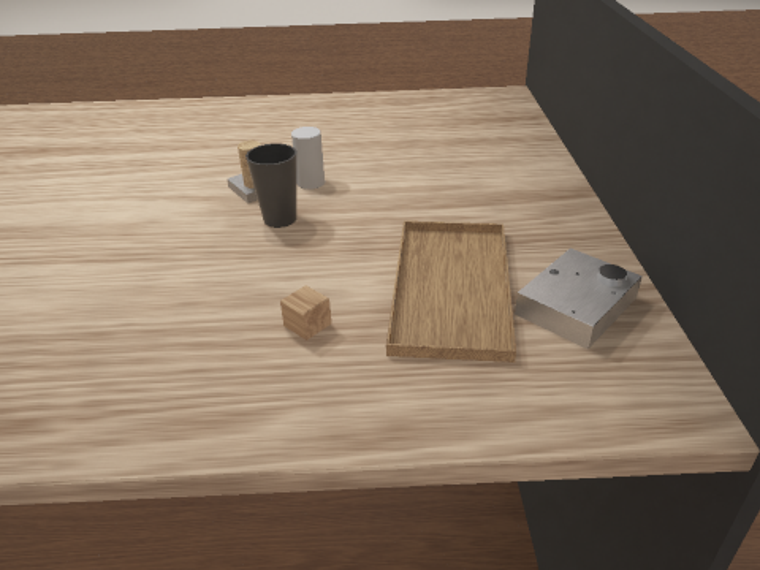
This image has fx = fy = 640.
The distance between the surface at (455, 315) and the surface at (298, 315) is 18 cm.
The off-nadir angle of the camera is 54 deg.
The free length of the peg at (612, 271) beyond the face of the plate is 1 cm.
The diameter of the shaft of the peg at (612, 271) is 3 cm.
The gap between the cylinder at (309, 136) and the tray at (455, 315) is 18 cm.
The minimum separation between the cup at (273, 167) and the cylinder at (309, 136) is 6 cm.
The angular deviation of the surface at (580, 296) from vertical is 90 deg.
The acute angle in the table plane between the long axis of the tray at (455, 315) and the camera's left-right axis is 84 deg.
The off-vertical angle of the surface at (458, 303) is 90 deg.
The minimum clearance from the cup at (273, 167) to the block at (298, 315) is 19 cm.
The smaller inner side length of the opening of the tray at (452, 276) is 13 cm.
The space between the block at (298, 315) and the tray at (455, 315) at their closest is 7 cm.
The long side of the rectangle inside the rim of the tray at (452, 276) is 25 cm.
